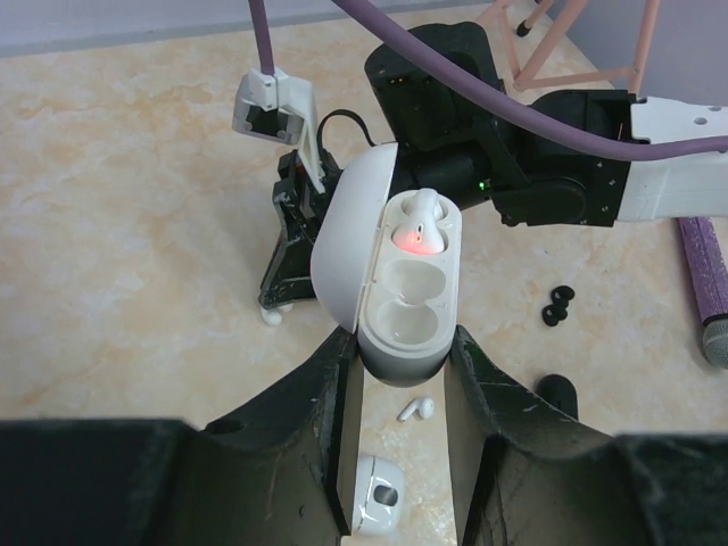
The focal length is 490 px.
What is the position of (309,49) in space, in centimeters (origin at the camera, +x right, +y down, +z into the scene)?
(-6.4, -26.9, 59.6)

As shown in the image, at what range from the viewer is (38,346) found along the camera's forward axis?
362mm

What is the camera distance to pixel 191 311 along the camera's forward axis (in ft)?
1.32

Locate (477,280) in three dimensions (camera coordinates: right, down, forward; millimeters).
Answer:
(117, 8, 502)

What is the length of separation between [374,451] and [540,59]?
51.4 centimetres

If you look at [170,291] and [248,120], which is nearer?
[248,120]

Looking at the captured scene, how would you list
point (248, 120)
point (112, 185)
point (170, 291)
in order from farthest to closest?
point (112, 185) > point (170, 291) > point (248, 120)

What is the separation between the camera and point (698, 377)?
0.53 metres

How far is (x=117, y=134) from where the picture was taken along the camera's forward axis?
463 mm

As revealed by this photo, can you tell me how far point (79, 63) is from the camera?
48.9 centimetres

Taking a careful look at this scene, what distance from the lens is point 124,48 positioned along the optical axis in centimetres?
51.3

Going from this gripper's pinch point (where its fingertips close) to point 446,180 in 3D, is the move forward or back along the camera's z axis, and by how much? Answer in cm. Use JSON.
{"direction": "forward", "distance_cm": 16.8}

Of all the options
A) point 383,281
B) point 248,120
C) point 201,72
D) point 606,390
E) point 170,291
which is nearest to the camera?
point 383,281

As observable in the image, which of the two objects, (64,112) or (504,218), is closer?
(504,218)

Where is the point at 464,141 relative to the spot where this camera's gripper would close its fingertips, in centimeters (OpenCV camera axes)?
(5.2, -10.1, 15.4)

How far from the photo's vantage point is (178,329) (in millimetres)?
394

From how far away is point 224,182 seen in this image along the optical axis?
0.47 metres

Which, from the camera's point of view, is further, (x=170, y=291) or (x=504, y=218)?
(x=170, y=291)

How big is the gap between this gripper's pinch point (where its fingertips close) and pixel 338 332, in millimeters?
26

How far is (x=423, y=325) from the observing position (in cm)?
11.8

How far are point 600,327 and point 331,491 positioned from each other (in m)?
0.51

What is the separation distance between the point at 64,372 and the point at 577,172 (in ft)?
1.20

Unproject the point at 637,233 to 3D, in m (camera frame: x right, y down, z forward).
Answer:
(0.359, -0.052, 0.617)

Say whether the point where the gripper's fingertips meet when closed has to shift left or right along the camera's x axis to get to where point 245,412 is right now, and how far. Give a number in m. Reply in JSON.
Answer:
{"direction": "left", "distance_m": 0.031}

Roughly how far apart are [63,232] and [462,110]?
1.068ft

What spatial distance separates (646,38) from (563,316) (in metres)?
0.32

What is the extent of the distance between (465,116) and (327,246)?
0.20 meters
